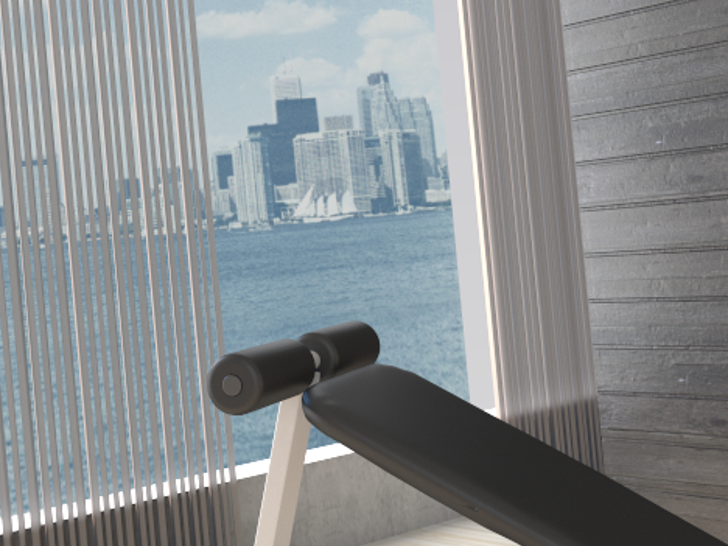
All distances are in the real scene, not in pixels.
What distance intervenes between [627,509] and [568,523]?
0.19 metres

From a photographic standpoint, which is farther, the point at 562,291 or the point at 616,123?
the point at 562,291

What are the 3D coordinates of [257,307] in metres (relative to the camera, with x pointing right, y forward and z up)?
(-2.48, 32.84, -0.79)

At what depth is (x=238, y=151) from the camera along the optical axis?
32683mm

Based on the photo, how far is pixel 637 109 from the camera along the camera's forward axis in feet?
11.7

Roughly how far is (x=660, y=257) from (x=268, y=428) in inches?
1172

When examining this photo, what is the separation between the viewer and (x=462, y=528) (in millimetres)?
4025

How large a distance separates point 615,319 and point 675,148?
20.2 inches

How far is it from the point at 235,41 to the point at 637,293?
29.8 m

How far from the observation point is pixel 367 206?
33.1m

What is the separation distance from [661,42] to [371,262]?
1169 inches

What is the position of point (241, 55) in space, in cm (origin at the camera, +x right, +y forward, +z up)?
(-287, 3266, 515)

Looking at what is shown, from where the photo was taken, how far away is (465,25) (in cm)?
414

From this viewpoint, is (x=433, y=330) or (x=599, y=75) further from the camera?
(x=433, y=330)

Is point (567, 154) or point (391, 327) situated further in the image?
point (391, 327)

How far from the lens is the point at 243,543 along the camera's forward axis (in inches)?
147

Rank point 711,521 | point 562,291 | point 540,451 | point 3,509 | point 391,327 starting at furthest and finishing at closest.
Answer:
1. point 391,327
2. point 562,291
3. point 711,521
4. point 3,509
5. point 540,451

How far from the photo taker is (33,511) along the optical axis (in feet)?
10.8

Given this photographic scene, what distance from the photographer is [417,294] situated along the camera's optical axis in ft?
109

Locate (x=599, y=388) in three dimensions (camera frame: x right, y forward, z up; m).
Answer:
(0.65, 3.77, -0.32)

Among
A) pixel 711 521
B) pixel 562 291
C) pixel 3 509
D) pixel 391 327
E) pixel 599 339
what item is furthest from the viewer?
pixel 391 327

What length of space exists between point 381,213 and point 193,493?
29.7m

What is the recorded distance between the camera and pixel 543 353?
433cm
